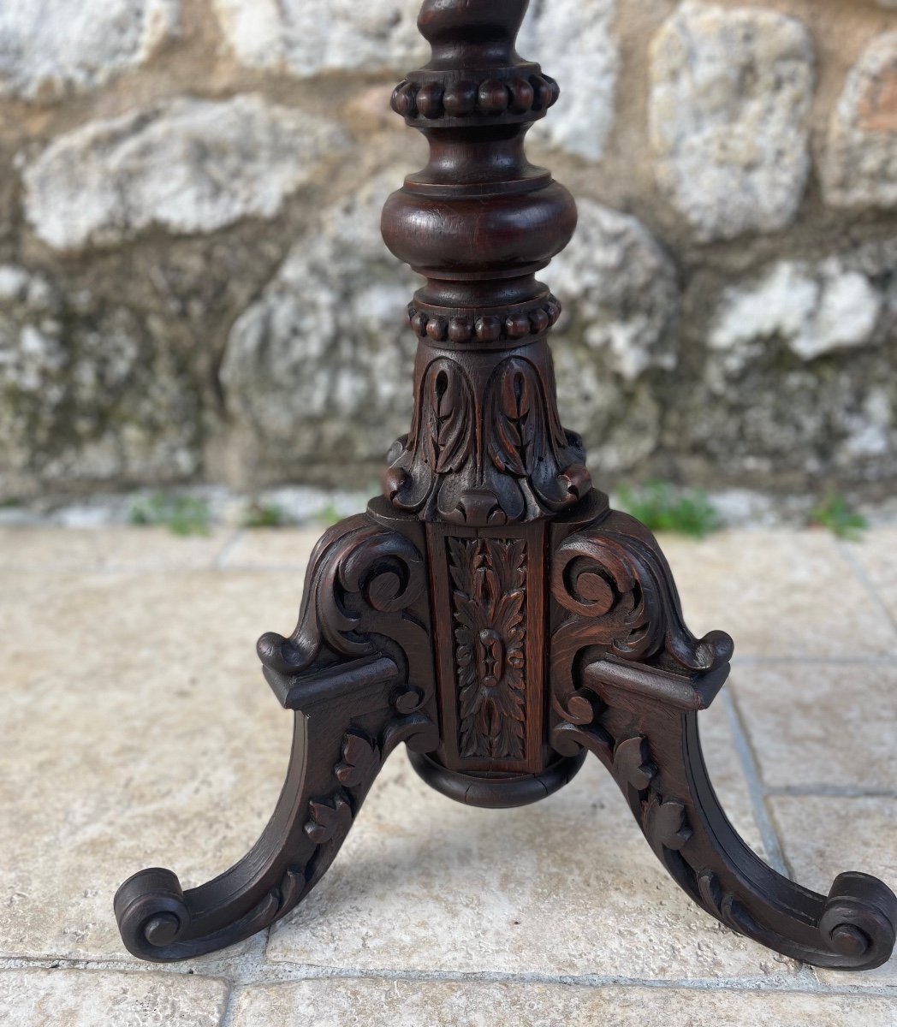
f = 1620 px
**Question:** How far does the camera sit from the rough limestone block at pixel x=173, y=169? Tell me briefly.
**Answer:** Maybe 63.7 in.

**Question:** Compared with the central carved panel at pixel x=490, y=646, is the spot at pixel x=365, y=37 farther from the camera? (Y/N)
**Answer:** Y

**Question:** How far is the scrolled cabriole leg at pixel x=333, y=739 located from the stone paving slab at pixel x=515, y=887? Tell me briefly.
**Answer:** Close to 6.8 in.

